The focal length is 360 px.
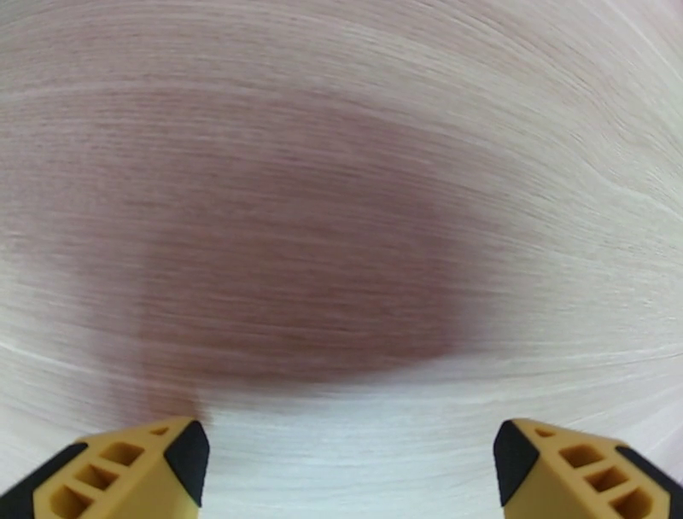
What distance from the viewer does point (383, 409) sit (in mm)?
110

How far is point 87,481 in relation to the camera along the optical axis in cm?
5.2

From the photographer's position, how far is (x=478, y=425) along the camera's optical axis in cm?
12.1

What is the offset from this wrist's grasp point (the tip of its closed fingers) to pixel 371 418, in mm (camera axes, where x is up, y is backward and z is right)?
(-1, -20, 6)

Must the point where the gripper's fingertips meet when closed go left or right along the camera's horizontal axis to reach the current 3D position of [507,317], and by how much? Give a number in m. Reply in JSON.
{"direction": "right", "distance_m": 0.054}

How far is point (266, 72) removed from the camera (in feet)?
0.289

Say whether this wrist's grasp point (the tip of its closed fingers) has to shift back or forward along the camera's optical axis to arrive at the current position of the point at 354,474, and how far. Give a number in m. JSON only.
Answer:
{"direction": "forward", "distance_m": 0.022}

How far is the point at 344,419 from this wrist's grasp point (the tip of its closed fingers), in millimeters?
18

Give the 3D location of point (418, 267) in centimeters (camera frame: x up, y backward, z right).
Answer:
(0.0, -10.6, 2.1)

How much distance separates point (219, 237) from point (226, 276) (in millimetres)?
11

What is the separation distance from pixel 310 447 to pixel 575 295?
11.6 centimetres

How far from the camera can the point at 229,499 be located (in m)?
0.104

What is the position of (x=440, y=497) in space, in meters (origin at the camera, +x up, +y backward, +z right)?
(-0.097, -0.124, 0.040)

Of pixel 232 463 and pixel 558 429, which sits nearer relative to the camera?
pixel 558 429

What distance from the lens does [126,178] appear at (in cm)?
8.4

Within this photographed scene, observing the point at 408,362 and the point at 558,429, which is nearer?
the point at 558,429

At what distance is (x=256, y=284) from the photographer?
0.096m

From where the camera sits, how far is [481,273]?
4.36 inches

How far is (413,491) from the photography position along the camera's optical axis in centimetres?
12.0

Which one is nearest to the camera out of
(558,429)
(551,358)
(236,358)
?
(558,429)

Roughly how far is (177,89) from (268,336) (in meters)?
0.076

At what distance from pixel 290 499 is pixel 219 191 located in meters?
0.107

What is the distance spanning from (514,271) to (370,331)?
0.054 metres

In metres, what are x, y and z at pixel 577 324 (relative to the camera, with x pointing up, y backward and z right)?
(-0.024, -0.126, 0.097)

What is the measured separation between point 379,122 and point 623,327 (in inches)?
6.05

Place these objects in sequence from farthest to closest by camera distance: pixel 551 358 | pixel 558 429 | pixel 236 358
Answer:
pixel 551 358 → pixel 236 358 → pixel 558 429
